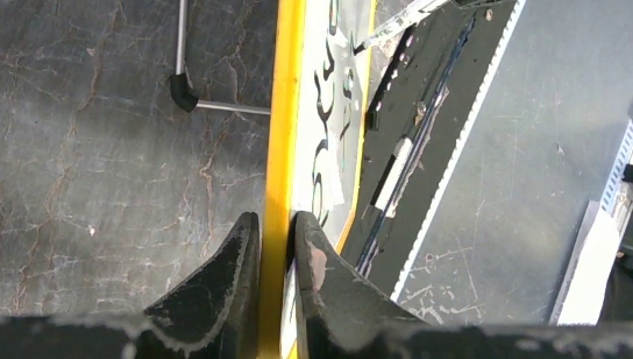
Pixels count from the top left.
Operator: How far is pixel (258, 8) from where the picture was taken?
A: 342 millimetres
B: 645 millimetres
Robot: A
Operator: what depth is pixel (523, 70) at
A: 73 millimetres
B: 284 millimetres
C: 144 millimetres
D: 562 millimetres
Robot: D
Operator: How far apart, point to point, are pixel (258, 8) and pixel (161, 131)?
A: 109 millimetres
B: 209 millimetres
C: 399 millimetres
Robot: A
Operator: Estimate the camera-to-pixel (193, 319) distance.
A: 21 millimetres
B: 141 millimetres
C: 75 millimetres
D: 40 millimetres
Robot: C
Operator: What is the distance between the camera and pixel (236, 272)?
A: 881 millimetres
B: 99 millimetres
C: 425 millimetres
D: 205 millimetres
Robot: B
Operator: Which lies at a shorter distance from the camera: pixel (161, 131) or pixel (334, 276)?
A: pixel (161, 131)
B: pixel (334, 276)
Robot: B
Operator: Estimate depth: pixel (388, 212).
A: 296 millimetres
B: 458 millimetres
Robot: B
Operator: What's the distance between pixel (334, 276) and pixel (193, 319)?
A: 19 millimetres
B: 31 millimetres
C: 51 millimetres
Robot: B
